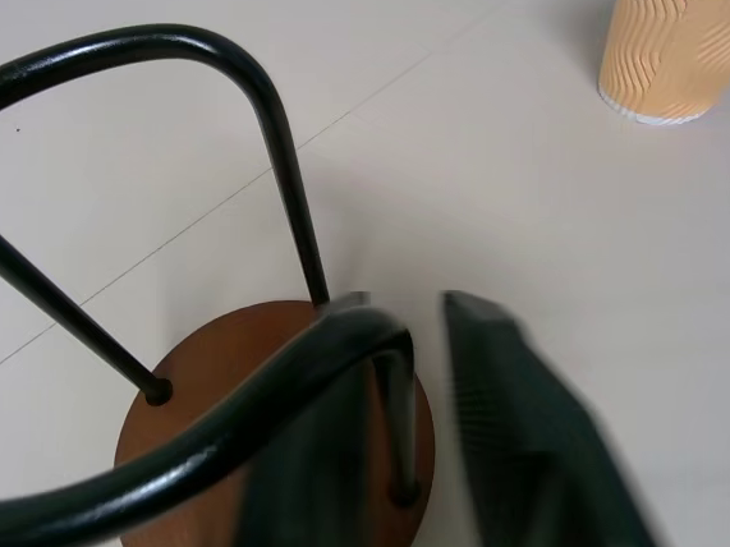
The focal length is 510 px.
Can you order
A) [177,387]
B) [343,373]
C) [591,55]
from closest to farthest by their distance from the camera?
[343,373], [177,387], [591,55]

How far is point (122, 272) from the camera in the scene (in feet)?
0.756

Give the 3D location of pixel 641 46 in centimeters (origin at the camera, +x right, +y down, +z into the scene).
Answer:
(12.5, -10.3, 22.9)

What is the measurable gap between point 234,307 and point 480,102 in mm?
172

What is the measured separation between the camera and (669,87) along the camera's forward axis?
9.39 inches

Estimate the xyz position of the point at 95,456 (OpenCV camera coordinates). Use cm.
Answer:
(-9.9, 6.7, 18.1)

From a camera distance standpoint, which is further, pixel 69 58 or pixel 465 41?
pixel 465 41

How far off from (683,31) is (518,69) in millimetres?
91

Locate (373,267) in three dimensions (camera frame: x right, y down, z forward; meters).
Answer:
(0.004, -0.003, 0.218)

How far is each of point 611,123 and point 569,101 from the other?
0.084ft

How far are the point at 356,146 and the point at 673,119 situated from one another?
0.160 m

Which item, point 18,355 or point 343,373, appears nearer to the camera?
point 343,373

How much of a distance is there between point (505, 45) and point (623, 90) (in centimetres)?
8.3

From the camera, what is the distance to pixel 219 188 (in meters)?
0.255

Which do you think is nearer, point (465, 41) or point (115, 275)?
point (115, 275)

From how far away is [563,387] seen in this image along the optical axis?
2.75 inches

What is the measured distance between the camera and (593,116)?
26.2cm

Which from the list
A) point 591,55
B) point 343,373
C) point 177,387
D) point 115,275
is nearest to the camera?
point 343,373

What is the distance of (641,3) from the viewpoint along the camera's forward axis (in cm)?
21.5

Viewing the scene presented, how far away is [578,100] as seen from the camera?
27.0cm

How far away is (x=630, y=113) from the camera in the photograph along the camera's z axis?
257mm

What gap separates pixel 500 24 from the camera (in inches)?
12.53

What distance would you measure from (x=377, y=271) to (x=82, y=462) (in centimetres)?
13.4
